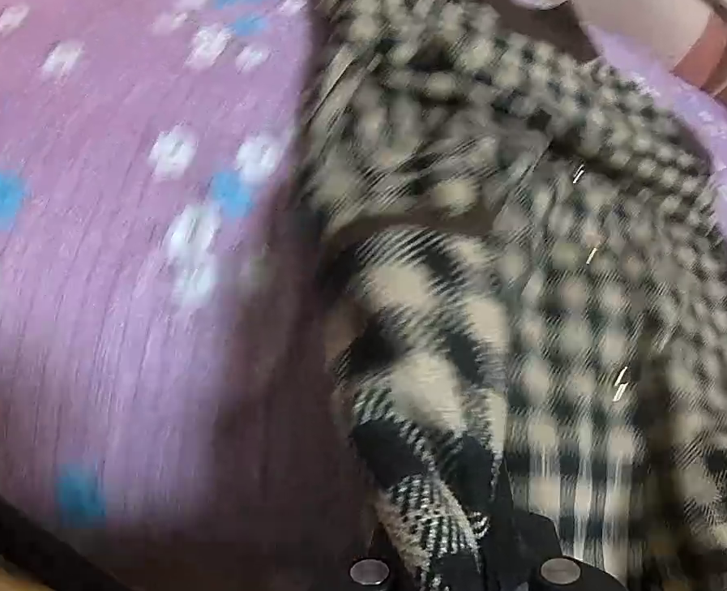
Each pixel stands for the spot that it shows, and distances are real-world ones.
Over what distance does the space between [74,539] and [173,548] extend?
3.6 cm

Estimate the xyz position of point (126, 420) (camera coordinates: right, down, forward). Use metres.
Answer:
(-0.087, 0.041, 0.162)

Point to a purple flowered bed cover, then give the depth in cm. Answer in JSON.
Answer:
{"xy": [65, 224], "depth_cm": 18.7}

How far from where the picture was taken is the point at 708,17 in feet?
2.07

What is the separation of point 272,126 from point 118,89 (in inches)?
3.73

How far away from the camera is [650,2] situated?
0.62 metres

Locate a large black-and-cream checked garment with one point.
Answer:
(549,224)

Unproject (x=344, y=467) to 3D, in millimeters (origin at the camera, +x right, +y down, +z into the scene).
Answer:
(-9, 64, 181)

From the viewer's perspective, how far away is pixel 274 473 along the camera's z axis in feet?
0.56

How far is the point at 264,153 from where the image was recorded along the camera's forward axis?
0.819 ft

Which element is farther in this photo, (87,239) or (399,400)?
(87,239)

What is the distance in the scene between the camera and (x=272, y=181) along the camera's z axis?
241 mm

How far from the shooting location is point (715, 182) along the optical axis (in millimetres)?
493

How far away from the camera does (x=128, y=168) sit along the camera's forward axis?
0.21 m

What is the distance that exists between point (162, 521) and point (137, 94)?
21.5cm

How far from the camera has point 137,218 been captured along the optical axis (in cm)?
20.3

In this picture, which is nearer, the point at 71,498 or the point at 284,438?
the point at 71,498

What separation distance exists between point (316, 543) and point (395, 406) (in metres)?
0.10

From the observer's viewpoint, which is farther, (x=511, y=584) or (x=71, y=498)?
(x=71, y=498)
